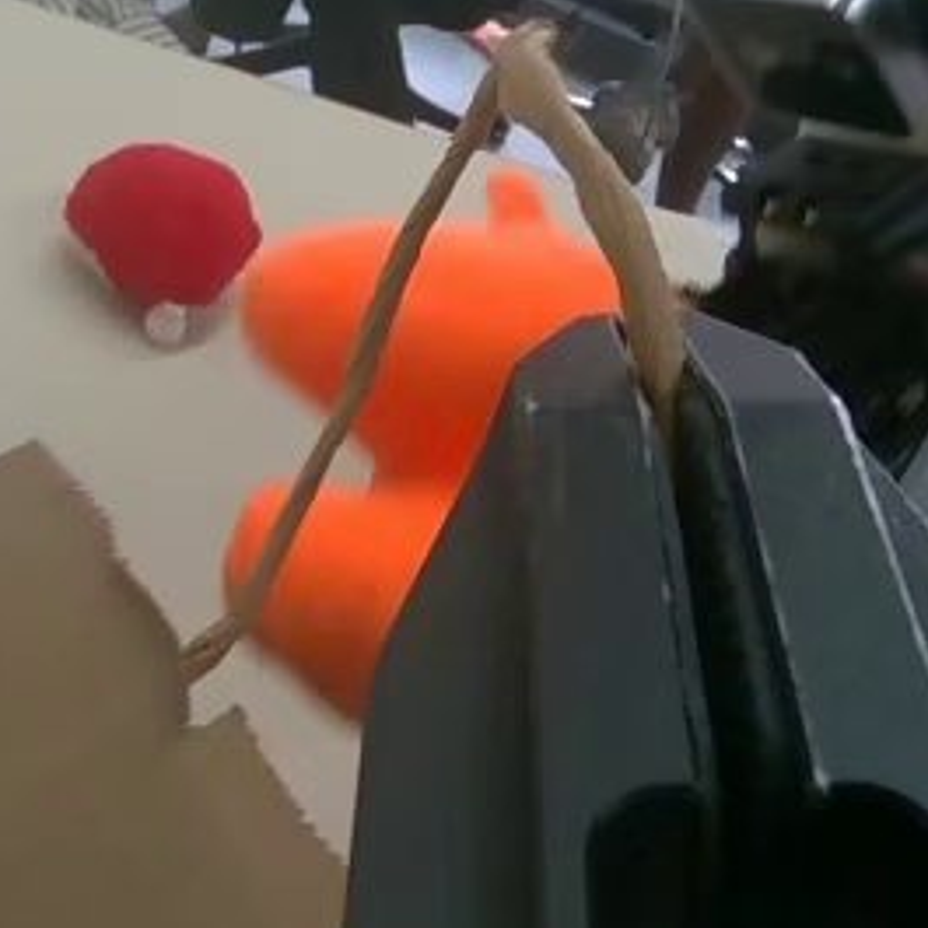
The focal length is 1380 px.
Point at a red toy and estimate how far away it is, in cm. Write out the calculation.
Pixel: (169, 229)
Endpoints: (110, 152), (224, 294)
Size in pixels = √((224 − 110)² + (294 − 152)²) = 182 px
Real size ≈ 6.5 cm
Depth = focal length × real size / size in pixels = 1380 × 6.5 / 182 = 49.3 cm
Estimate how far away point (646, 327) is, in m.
0.084
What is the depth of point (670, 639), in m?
0.061
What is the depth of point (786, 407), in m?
0.076
